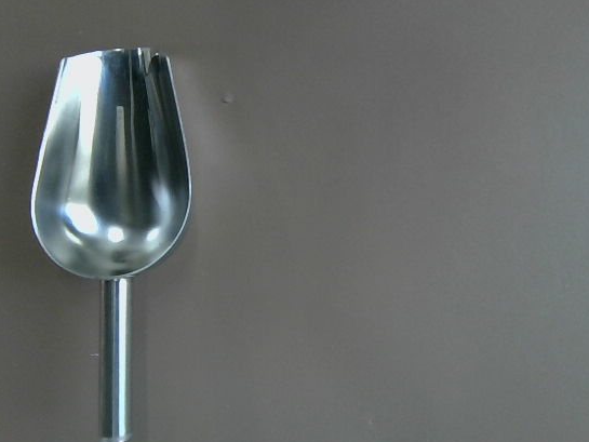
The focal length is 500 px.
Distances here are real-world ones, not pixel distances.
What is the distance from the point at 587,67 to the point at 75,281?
1.175ft

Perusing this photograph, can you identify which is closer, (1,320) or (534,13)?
(534,13)

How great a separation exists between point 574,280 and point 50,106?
0.359m

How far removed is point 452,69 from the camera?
1.010 ft

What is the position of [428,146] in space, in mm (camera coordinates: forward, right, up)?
(313, 85, 47)

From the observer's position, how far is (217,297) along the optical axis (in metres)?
0.336

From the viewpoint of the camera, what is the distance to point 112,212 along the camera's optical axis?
1.025ft

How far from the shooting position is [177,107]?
0.313 meters

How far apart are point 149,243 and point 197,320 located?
0.065m

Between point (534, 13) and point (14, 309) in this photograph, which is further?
point (14, 309)

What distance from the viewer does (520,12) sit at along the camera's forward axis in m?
0.301

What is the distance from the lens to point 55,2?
331mm

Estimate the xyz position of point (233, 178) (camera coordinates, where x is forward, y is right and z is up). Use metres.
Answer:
(0.328, -0.040, 0.028)

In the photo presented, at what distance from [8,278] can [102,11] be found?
192mm

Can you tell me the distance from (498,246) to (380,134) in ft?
0.338

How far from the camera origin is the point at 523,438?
1.056 ft

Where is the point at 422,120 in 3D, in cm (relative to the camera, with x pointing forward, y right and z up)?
(31.2, 8.0, 6.3)

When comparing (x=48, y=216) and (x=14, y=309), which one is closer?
(x=48, y=216)

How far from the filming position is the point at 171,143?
0.310m

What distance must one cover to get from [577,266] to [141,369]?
29.4 cm

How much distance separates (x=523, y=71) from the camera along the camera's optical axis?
0.303m
